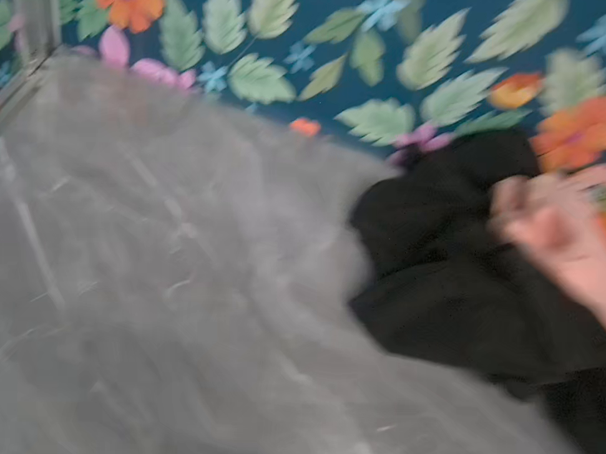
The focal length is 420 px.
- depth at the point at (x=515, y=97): 52.5 cm
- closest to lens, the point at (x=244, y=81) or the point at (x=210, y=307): The point at (x=210, y=307)
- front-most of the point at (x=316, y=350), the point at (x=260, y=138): The point at (x=316, y=350)
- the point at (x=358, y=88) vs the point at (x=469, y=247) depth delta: 14.1 cm
